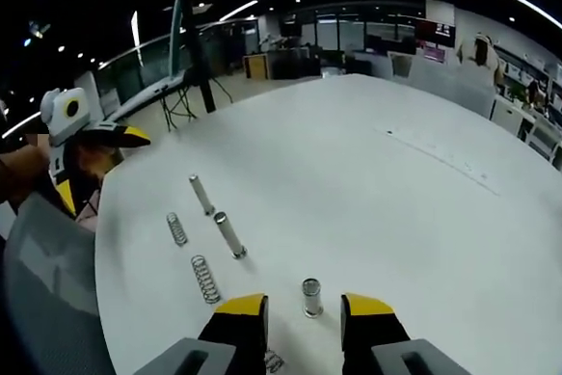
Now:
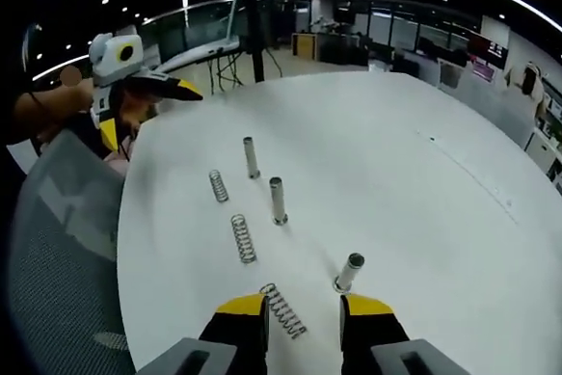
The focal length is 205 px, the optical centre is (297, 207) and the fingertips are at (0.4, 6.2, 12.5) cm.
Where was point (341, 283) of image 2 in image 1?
[311, 309]
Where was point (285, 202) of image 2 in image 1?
[237, 236]
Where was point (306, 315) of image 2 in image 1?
[280, 349]
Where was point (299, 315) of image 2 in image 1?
[273, 349]
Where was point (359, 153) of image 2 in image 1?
[314, 166]
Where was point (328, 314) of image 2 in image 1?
[303, 343]
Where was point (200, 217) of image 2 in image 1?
[164, 263]
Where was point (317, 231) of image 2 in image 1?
[277, 259]
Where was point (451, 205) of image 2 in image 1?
[422, 197]
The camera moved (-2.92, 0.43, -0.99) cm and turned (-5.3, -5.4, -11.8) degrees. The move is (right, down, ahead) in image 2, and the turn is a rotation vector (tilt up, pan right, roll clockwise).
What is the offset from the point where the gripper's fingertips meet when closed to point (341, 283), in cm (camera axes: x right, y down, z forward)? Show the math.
In image 1: (311, 309)
Lens distortion: too large to triangulate
Estimated depth ≈ 16.2 cm
Right of the camera ≈ 3.8 cm
Down from the camera ≈ 6.5 cm
From the fingertips = (right, down, depth) − fingertips = (3.8, 6.5, 16.2) − (0.4, 6.2, 12.5) = (3.4, 0.3, 3.7) cm
Between the fingers? no
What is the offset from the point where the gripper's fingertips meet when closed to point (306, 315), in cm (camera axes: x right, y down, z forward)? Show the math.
In image 1: (280, 349)
Lens distortion: too large to triangulate
Estimated depth ≈ 15.6 cm
Right of the camera ≈ 0.7 cm
Down from the camera ≈ 9.2 cm
From the fingertips = (right, down, depth) − fingertips = (0.7, 9.2, 15.6) − (0.4, 6.2, 12.5) = (0.3, 3.0, 3.1) cm
Between the fingers? no
